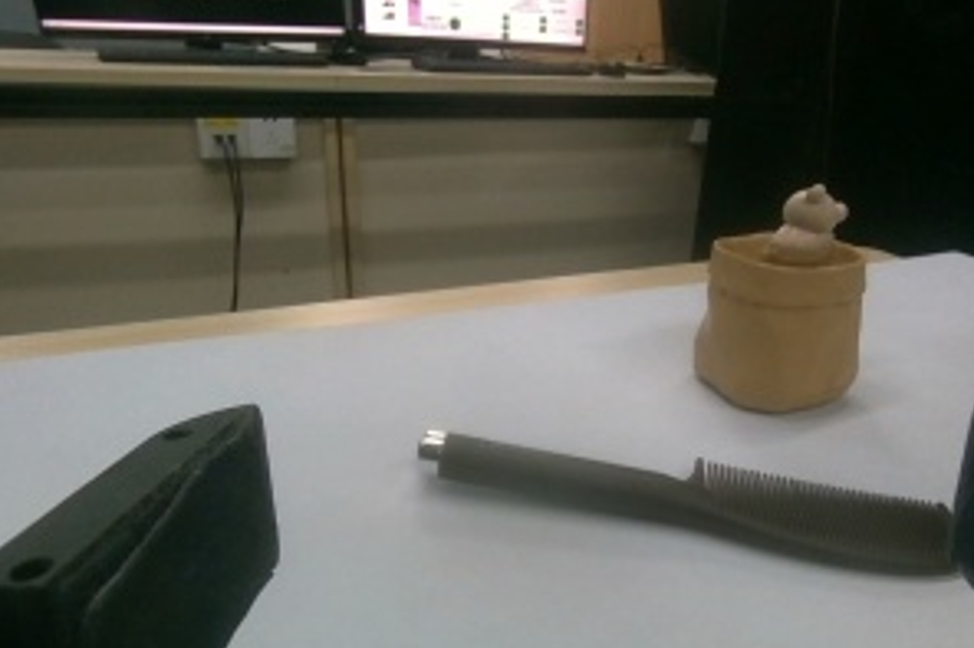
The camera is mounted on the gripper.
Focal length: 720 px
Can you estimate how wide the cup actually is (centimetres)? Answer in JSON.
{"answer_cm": 8.0}
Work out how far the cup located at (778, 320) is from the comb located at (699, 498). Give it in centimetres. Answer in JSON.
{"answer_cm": 11.0}
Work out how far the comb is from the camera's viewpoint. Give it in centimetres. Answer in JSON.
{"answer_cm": 27.7}
